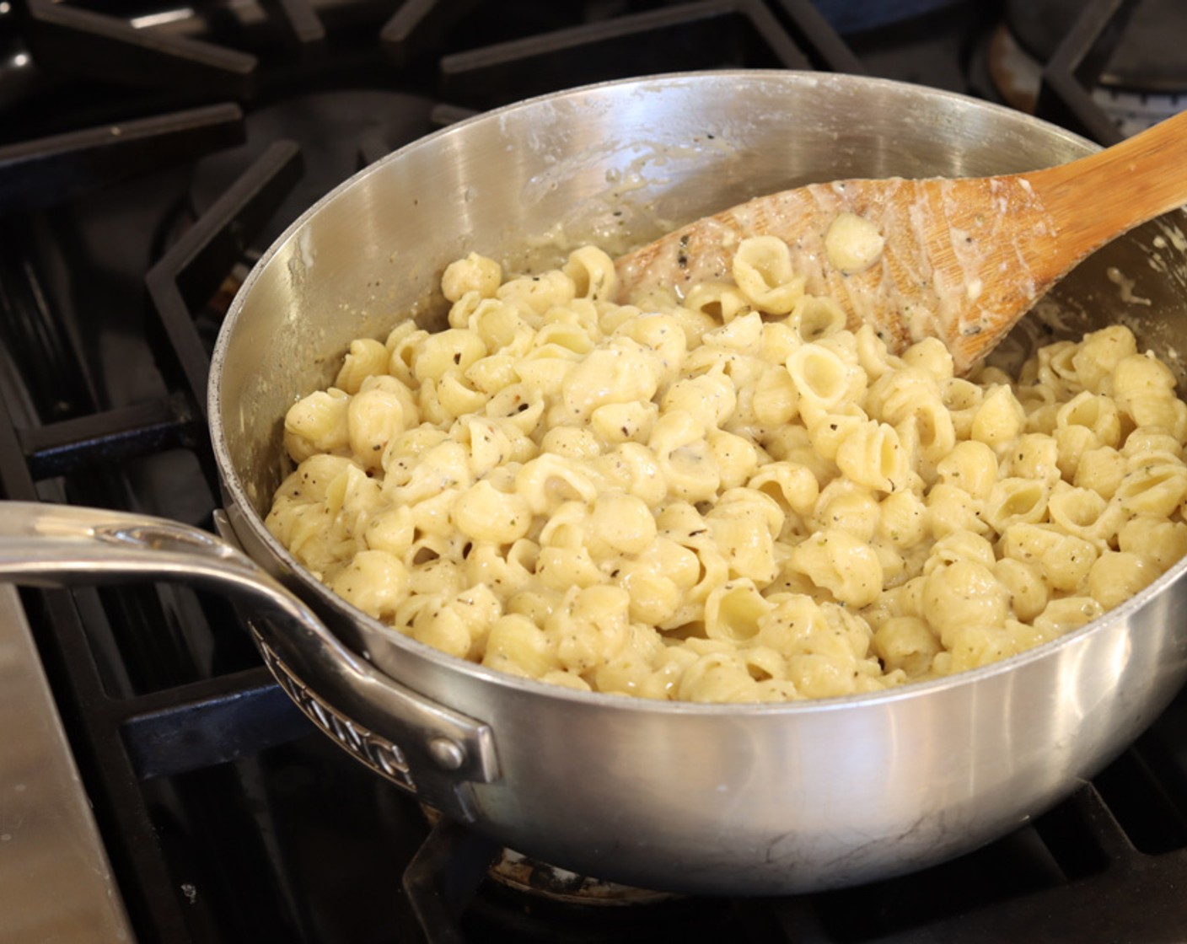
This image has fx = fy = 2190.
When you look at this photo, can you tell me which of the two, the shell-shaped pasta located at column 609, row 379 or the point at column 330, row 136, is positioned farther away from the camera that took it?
point at column 330, row 136
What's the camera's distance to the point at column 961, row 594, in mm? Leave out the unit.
456
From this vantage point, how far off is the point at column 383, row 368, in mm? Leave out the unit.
529
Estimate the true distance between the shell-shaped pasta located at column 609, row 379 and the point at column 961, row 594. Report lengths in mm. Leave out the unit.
95
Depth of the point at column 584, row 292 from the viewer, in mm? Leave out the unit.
546
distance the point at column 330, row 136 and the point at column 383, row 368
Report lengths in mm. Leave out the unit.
108
